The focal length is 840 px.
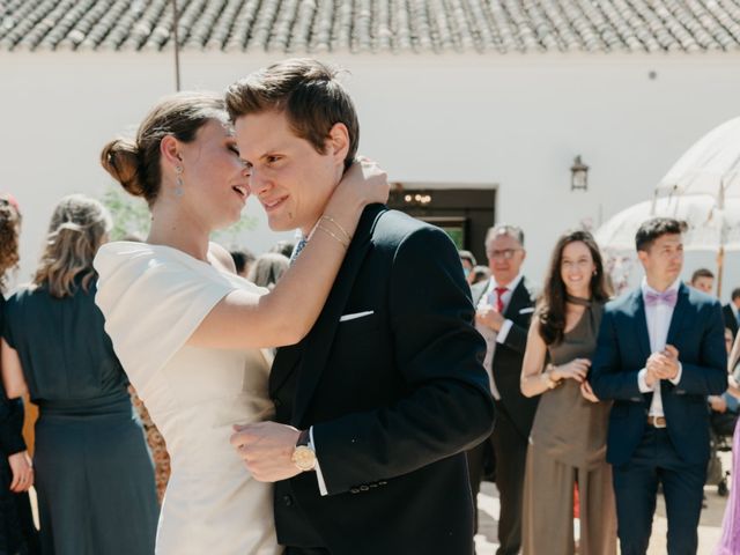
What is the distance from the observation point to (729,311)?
992cm

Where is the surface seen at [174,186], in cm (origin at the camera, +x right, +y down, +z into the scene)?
(-55, -26, 238)

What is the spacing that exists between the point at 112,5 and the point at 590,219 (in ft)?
35.2

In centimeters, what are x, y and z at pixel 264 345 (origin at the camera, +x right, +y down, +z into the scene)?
(-23, 15, 185)

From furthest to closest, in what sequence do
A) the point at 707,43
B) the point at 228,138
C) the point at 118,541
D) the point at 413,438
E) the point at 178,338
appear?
the point at 707,43
the point at 118,541
the point at 228,138
the point at 178,338
the point at 413,438

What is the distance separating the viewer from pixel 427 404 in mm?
1630

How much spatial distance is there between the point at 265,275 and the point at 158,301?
345 cm

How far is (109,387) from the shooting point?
415 centimetres

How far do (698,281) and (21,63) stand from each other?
12.9 meters

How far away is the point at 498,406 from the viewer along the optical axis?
19.1 ft

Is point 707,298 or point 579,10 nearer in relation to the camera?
point 707,298

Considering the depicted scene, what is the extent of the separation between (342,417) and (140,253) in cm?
76

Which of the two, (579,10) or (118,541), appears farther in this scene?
(579,10)

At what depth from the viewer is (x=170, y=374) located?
2.09 meters

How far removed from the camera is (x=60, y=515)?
164 inches

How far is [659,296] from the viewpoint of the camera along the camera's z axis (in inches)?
187

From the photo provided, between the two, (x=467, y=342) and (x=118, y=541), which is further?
(x=118, y=541)

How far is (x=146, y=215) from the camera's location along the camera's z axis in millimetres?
12688

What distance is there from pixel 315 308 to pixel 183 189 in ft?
2.47

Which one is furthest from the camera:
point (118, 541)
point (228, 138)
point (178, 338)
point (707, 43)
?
point (707, 43)

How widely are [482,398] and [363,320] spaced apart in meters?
0.29

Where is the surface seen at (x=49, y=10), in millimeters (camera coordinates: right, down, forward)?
(-6584, -5469, 17297)

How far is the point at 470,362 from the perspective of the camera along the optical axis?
1.68 metres
